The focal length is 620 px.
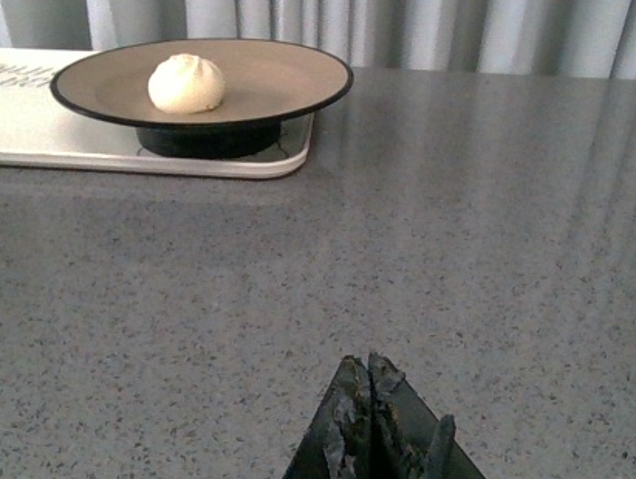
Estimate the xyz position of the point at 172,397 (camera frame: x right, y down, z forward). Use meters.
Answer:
(-0.059, 0.064, 0.250)

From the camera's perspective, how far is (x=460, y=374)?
269 millimetres

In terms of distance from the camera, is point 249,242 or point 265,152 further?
point 265,152

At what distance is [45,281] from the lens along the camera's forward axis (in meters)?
0.320

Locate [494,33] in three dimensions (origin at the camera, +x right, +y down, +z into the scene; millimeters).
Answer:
(196, -229, 687)

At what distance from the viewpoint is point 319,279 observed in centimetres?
32.9

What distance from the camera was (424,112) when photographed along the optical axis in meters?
0.569

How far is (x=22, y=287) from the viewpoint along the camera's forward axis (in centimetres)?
31.4

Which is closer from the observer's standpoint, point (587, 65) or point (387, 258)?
point (387, 258)

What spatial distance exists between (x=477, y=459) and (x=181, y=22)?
2.013 ft

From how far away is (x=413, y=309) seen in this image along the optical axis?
308 millimetres

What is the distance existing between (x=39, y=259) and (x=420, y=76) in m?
0.461

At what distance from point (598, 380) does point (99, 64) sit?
0.447m

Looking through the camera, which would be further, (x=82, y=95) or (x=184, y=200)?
(x=82, y=95)

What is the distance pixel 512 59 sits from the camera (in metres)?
0.689

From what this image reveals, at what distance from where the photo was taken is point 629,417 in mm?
250

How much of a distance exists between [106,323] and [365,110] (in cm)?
35.1

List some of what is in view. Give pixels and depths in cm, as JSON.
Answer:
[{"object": "bun", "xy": [186, 82], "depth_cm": 46.3}, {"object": "plate", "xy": [270, 72], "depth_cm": 54.0}, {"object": "table", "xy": [548, 320], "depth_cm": 30.5}]
